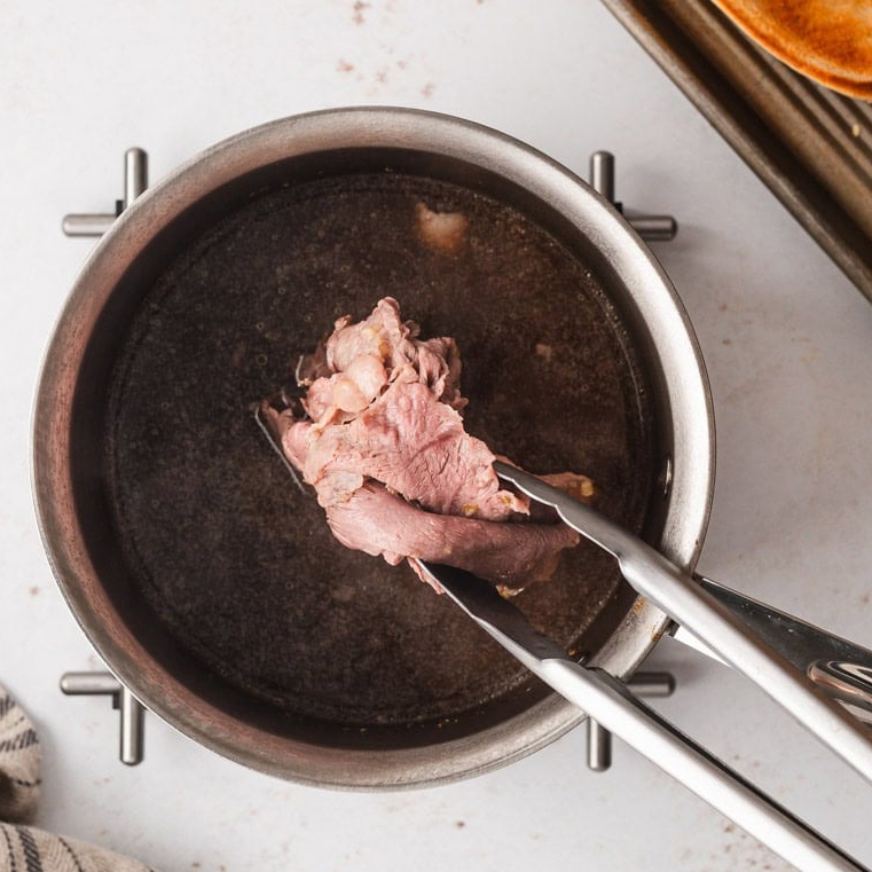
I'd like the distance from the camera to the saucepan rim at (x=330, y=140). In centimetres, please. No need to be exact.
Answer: 44
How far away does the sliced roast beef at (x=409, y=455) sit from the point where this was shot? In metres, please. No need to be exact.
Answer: 0.44
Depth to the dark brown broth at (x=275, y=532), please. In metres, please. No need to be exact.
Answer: 0.48
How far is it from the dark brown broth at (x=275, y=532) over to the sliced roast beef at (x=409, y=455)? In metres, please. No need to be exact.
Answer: 0.06
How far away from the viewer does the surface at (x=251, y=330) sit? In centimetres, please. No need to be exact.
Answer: 48
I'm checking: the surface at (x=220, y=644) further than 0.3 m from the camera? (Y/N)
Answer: Y.
